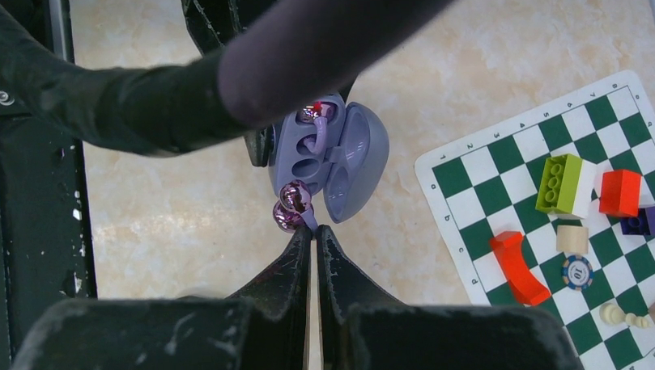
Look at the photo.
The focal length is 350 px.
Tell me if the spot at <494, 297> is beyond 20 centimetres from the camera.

Yes.

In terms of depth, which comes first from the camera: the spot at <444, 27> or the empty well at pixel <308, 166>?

empty well at pixel <308, 166>

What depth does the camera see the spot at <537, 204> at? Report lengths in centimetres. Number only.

40.1

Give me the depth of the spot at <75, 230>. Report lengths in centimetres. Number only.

31.6

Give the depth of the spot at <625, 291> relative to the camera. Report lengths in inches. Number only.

16.2

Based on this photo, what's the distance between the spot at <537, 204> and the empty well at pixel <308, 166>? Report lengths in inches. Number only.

13.7

